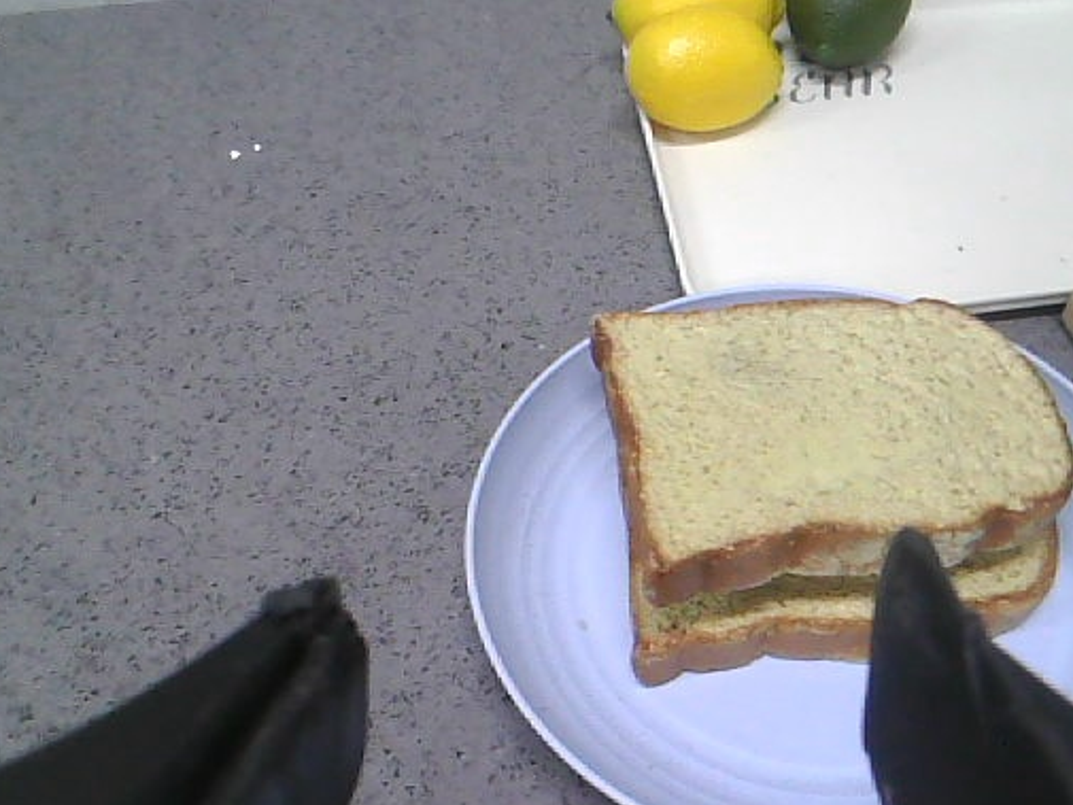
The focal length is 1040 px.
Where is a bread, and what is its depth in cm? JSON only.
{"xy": [793, 430], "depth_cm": 31.9}
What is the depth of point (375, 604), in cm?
35.1
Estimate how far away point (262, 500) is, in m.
0.383
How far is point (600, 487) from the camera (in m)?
0.373
